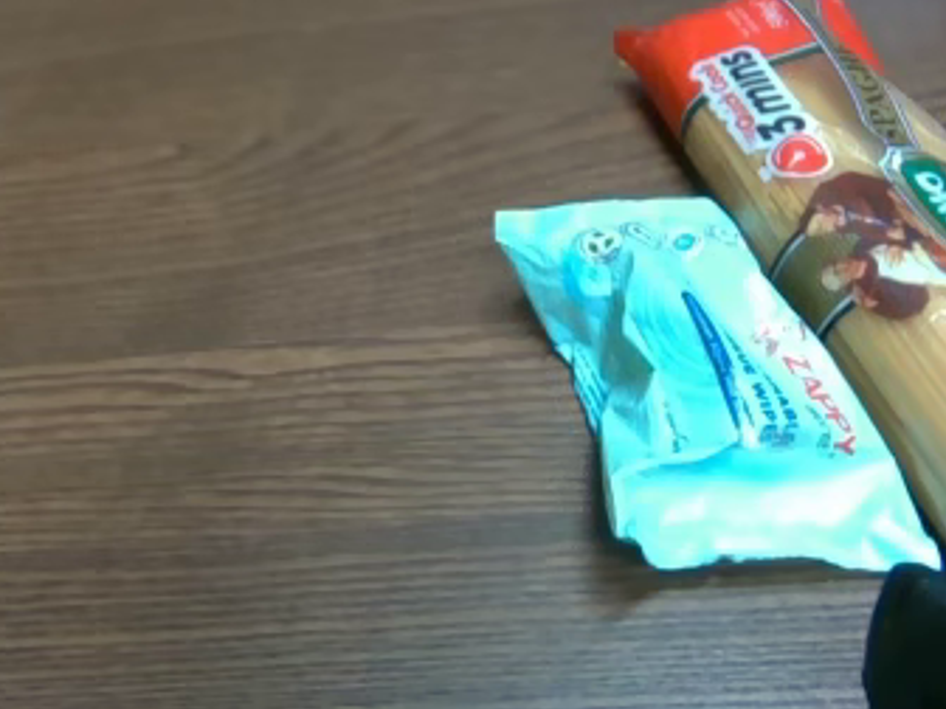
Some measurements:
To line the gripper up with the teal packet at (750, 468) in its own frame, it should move 3.9 inches right and 2.8 inches down.
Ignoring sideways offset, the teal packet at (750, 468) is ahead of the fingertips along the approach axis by 4.7 inches.
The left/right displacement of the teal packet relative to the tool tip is 3.9 inches right.
